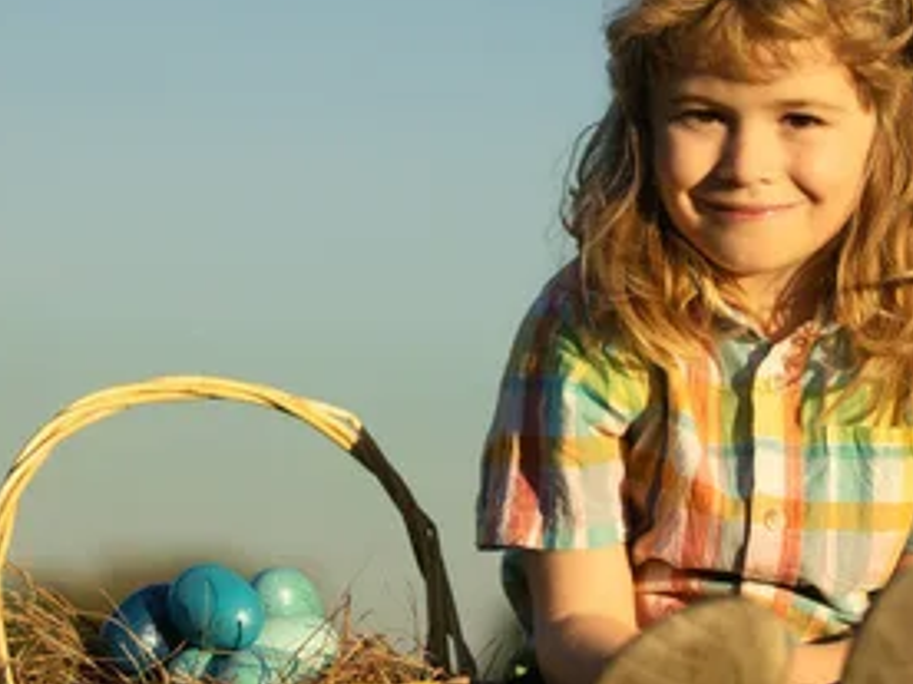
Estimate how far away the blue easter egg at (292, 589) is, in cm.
444.9
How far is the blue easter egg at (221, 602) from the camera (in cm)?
425.0
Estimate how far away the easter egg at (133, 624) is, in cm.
430.5
